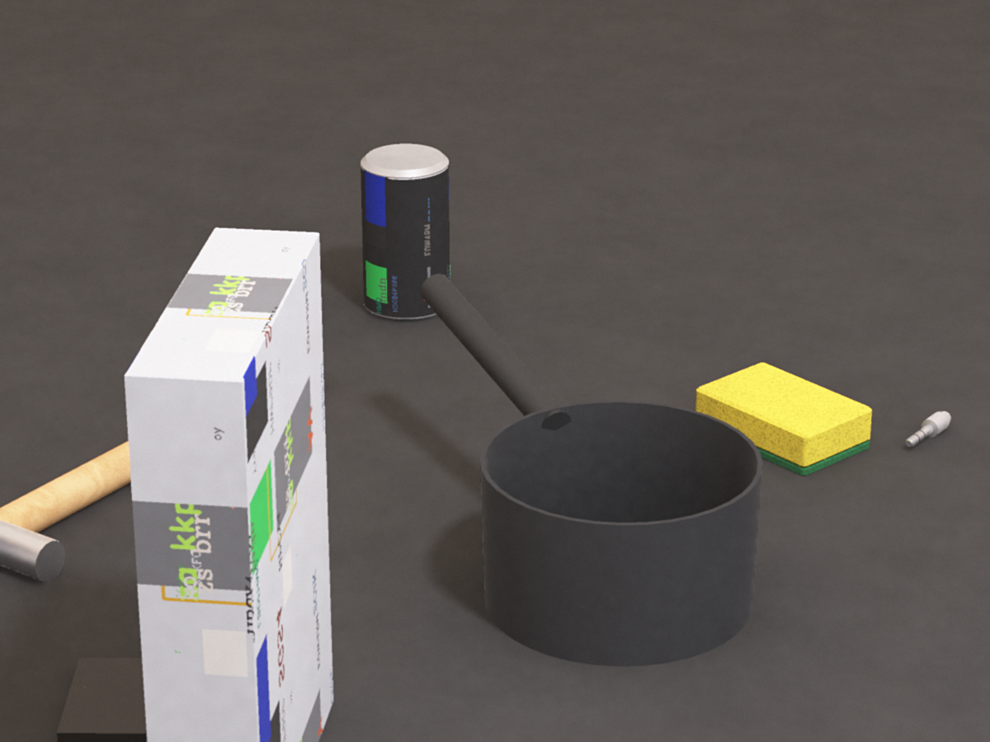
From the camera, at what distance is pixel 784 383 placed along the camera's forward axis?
1.922 meters

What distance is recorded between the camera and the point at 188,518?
133.9 cm

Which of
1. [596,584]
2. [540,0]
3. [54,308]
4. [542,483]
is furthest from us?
[540,0]

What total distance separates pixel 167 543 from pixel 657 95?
132.1cm

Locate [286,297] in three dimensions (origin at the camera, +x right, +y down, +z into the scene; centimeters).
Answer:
(-10.5, -3.7, 139.9)

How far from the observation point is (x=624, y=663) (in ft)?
5.353

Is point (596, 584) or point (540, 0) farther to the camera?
point (540, 0)

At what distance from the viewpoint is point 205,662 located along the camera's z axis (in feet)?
4.498

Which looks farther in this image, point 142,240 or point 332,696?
point 142,240

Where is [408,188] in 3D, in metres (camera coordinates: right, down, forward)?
(-0.064, -0.135, 2.051)

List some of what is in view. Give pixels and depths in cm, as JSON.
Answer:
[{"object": "box", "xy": [234, 497], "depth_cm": 133.1}, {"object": "sponge", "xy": [789, 417], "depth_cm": 187.2}]

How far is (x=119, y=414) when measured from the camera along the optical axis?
6.402ft

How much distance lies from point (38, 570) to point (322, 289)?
50.0 centimetres

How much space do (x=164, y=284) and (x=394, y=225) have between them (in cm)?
21.5

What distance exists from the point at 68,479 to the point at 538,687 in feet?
1.230

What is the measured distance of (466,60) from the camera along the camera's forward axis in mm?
2680

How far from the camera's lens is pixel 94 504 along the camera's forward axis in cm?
182.4

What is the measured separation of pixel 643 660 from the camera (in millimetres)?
1632
